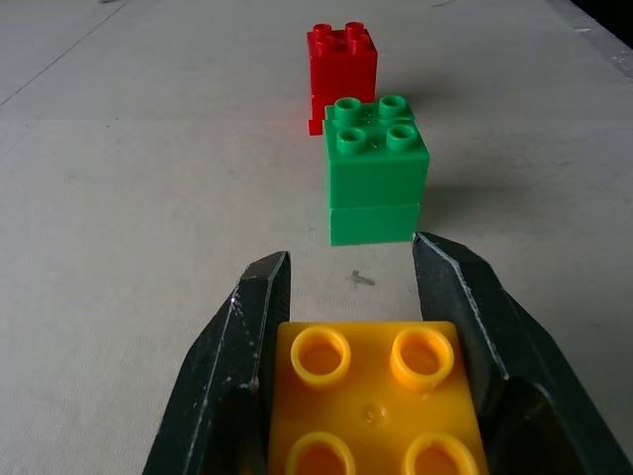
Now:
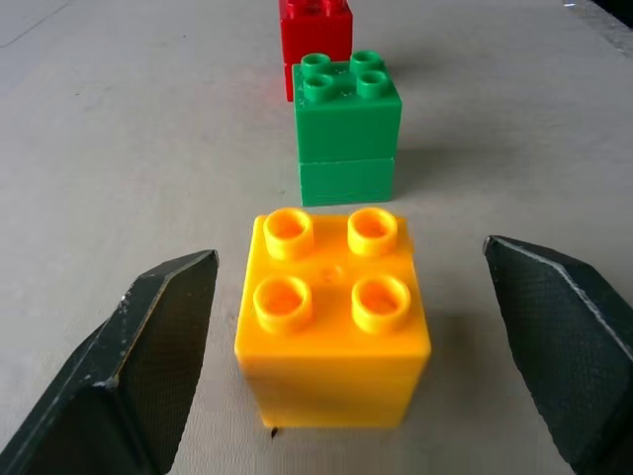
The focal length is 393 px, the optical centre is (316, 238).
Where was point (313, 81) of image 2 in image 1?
[346, 135]
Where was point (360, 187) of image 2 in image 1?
[385, 227]
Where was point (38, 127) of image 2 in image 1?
[76, 158]
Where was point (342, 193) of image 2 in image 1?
[369, 233]
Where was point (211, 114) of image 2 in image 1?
[239, 145]
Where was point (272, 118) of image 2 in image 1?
[298, 150]
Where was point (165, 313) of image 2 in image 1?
on the gripper
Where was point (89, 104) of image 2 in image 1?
[122, 134]
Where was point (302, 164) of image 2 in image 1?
[332, 209]
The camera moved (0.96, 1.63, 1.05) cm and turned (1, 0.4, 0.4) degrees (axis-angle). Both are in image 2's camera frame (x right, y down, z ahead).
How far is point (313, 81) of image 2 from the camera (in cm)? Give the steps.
In image 1: (346, 135)
Lens distortion: small
With the camera's turn undone = (346, 135) rotated by (-1, -0.4, -0.4) degrees = (342, 142)
Shift in y = 142 − 81 = 61 px
Pixels from centre = 142 − 238 = -96 px
Depth = (focal length × move down − pixels from centre × move ahead) ÷ shift = (393 × 1.63 − (-96) × 1.05) ÷ 61 = (640.59 − (-100.8)) ÷ 61 = 741.39 ÷ 61 = 12.2 cm
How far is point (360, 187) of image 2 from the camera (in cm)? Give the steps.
In image 1: (385, 227)
Lens distortion: small
With the camera's turn undone = (385, 227) rotated by (-1, -0.4, -0.4) degrees = (382, 233)
Shift in y = 233 − 187 = 46 px
Pixels from centre = 233 − 238 = -5 px
Depth = (focal length × move down − pixels from centre × move ahead) ÷ shift = (393 × 1.63 − (-5) × 1.05) ÷ 46 = (640.59 − (-5.25)) ÷ 46 = 645.84 ÷ 46 = 14.0 cm
